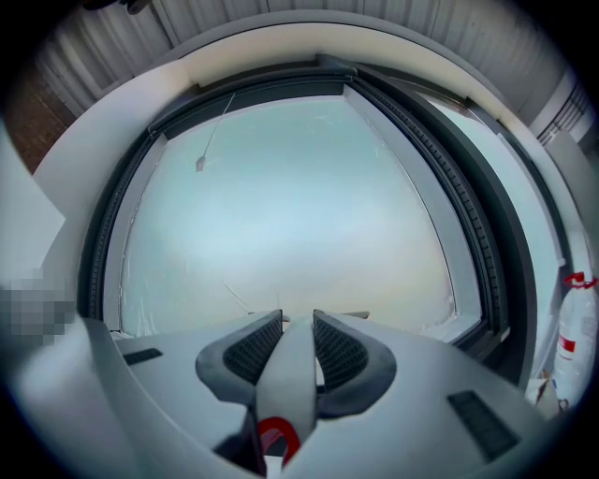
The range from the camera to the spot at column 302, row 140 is 29.8 centimetres.
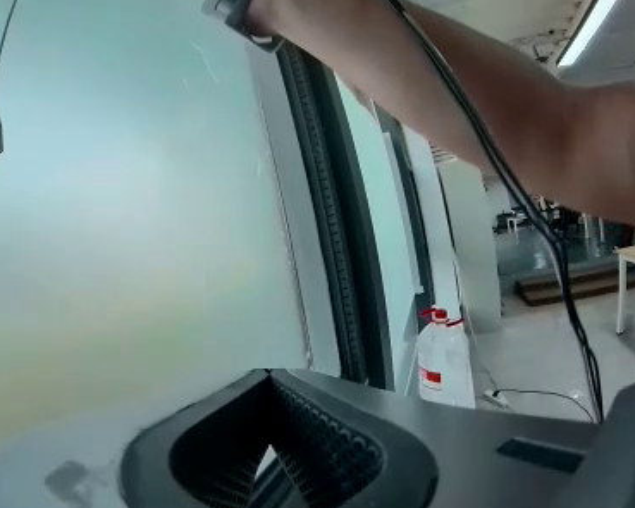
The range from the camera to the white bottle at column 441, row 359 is 120.7 centimetres.
